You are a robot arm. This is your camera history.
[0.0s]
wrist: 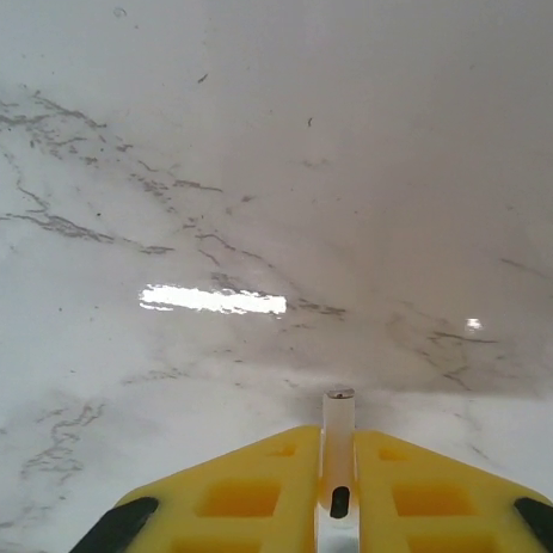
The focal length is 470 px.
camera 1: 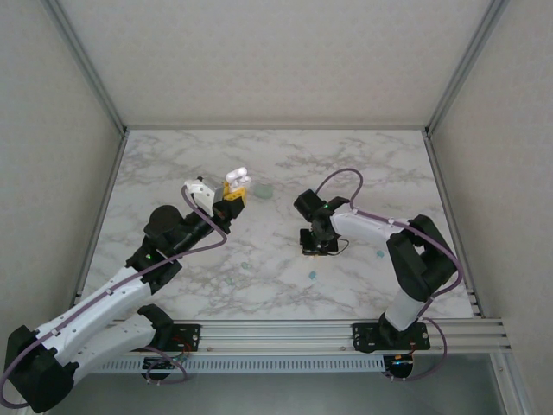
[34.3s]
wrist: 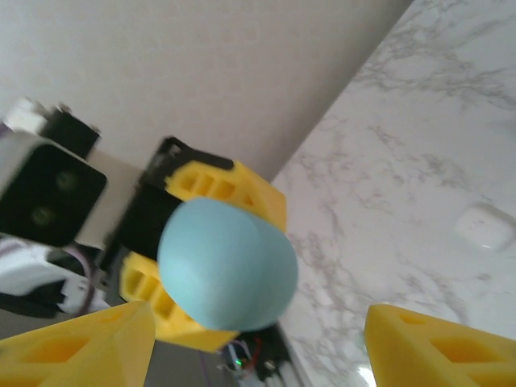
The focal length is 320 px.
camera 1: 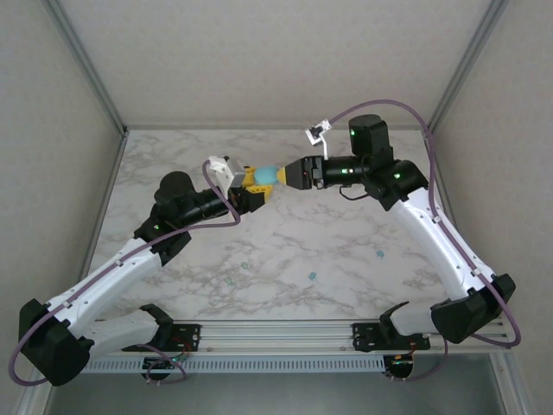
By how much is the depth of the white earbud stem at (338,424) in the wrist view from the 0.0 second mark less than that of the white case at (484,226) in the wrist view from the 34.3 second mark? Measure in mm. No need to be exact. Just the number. 278
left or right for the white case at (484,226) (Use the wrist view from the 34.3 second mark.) right
